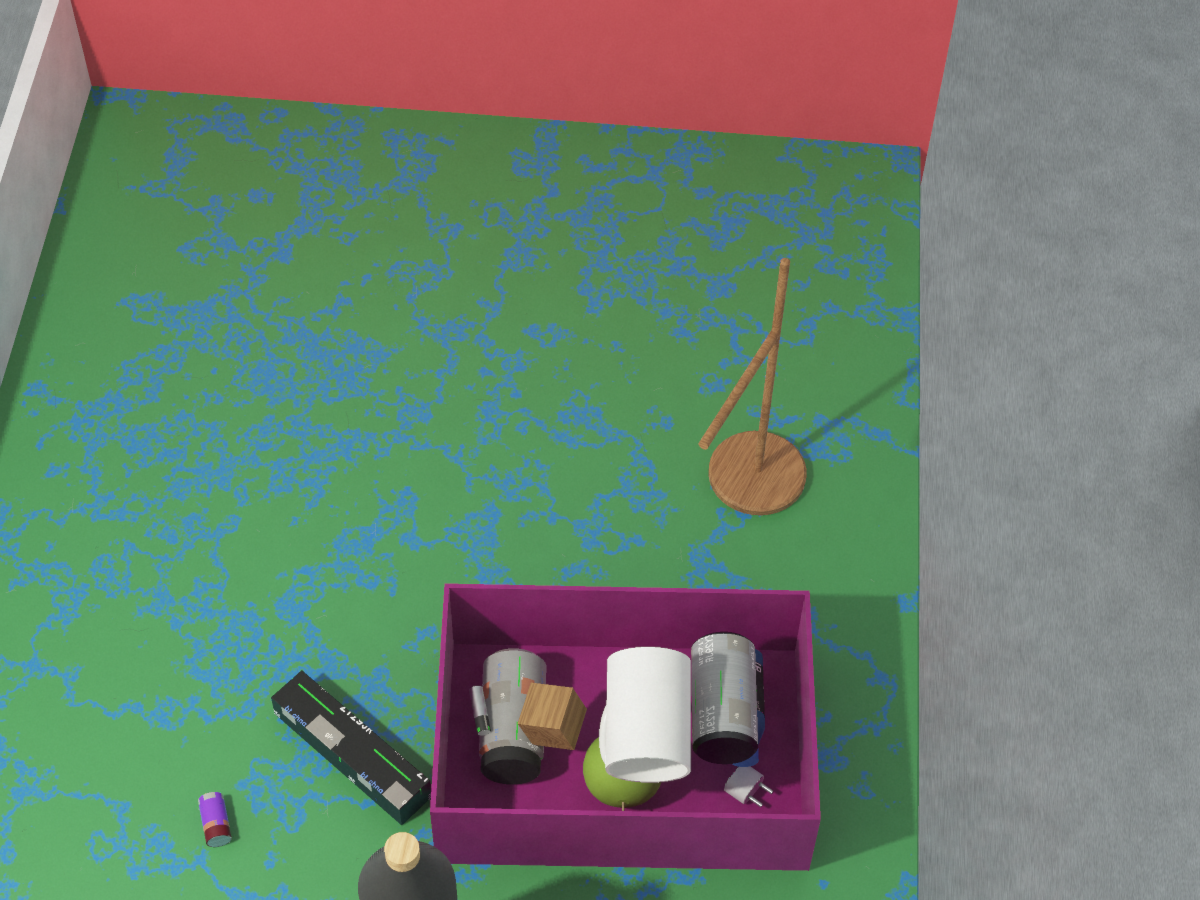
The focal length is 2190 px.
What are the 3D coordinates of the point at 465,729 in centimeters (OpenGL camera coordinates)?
(-14.2, -29.5, -231.0)

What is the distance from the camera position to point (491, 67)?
274.9 cm

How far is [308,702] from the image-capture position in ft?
7.50

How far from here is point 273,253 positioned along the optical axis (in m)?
2.68

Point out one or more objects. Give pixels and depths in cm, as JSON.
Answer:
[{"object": "can", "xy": [724, 698], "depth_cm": 219.8}, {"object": "box", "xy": [352, 747], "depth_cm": 225.6}]

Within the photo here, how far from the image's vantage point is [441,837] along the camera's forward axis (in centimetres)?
217.4

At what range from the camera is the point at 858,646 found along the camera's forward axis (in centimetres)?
237.8

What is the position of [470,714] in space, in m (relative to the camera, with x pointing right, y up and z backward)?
(-0.137, -0.280, -2.320)

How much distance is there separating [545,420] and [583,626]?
0.31 m

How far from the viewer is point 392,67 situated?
2764 mm

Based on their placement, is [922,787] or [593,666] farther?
[922,787]

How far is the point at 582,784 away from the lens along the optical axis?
2276mm

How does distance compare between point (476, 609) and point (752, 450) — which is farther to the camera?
point (752, 450)

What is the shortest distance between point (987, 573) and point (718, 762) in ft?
3.85

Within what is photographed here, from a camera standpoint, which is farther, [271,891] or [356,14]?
[356,14]

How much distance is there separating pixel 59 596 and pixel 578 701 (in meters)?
0.61

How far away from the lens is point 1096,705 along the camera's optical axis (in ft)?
10.38

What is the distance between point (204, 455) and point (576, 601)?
50.4cm
